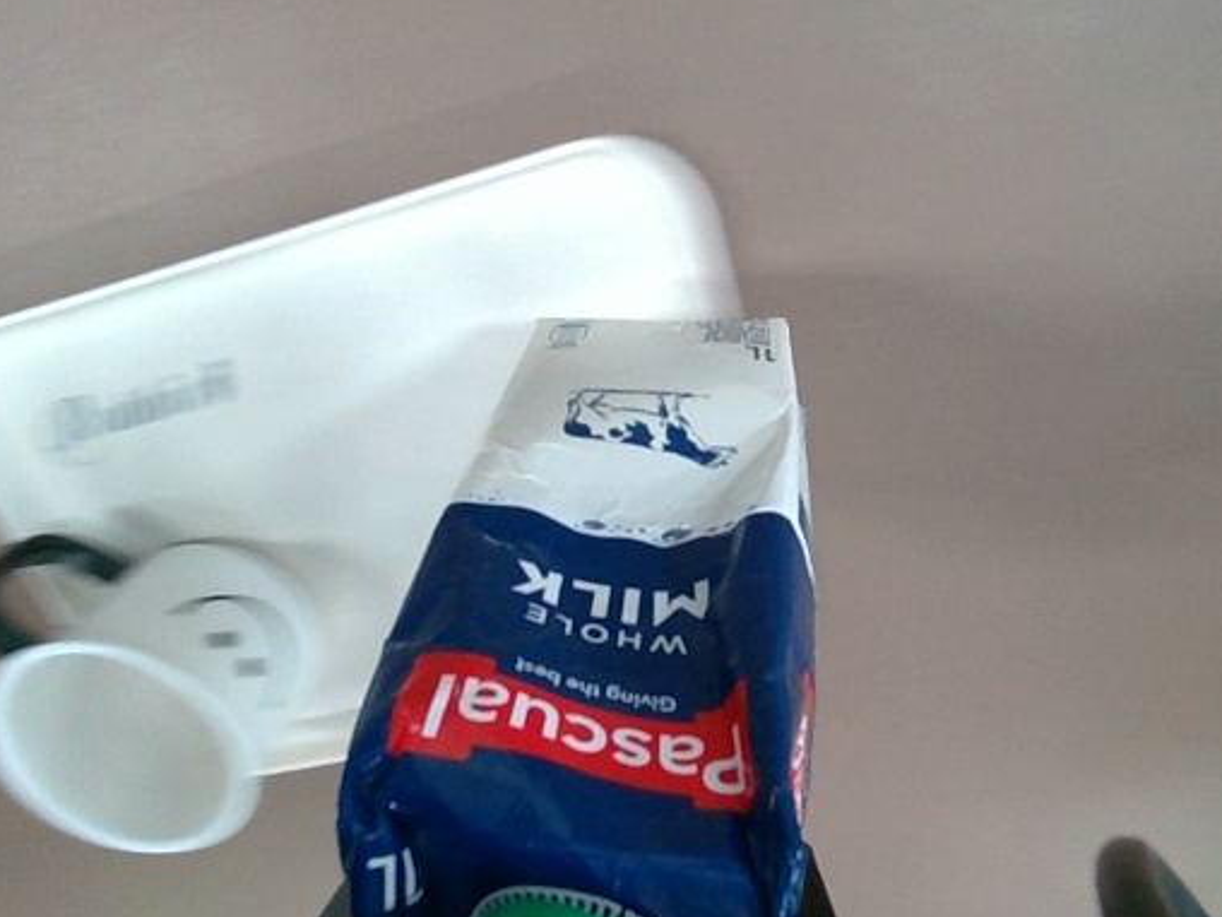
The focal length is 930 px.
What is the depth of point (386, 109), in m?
0.313
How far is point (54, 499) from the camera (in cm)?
38.1
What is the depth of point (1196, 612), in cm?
37.9
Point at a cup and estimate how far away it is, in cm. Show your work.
Location: (131, 725)
Edge pixels: (135, 850), (148, 556)
Size in pixels = √((148 - 135)² + (850 - 556)²) = 294 px
Physical size ≈ 11.2 cm
Distance from the camera = focal length · physical size / size in pixels = 930 · 11.2 / 294 = 35.4 cm
